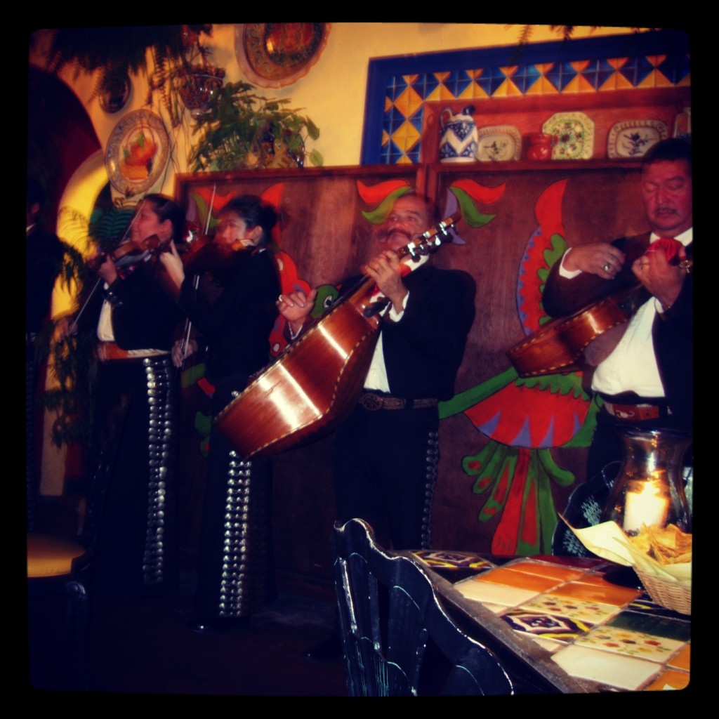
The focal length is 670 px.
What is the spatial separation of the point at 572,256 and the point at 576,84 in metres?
0.60

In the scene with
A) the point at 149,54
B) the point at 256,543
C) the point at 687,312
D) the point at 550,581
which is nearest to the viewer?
the point at 550,581

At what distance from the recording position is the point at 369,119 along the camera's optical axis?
8.61 ft

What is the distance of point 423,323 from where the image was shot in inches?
84.2

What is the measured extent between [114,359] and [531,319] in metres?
1.58

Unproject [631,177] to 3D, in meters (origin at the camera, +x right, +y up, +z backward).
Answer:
(0.91, 0.60, -2.24)

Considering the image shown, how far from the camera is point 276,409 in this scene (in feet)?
6.75

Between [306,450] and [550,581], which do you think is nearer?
[550,581]

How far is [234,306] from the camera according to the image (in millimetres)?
2357

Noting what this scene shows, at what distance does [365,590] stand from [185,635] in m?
1.53

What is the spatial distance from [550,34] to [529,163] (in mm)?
425

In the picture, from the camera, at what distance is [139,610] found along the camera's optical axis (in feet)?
8.09

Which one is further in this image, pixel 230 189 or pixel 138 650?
pixel 230 189

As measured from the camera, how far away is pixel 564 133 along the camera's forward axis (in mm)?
2354

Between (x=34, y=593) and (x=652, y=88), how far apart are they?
7.81 feet

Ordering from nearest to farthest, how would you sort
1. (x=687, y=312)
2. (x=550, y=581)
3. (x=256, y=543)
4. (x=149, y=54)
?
(x=550, y=581) → (x=687, y=312) → (x=256, y=543) → (x=149, y=54)

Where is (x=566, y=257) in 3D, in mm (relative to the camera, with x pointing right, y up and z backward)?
(697, 344, -2273)

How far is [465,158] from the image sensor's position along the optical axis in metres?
2.44

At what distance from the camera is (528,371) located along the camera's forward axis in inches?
85.2

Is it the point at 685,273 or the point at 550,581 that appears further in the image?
the point at 685,273

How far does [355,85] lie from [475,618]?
2.22 meters

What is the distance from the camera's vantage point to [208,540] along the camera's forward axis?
7.63 ft

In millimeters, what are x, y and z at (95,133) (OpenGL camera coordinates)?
(-1213, 1042, -3102)
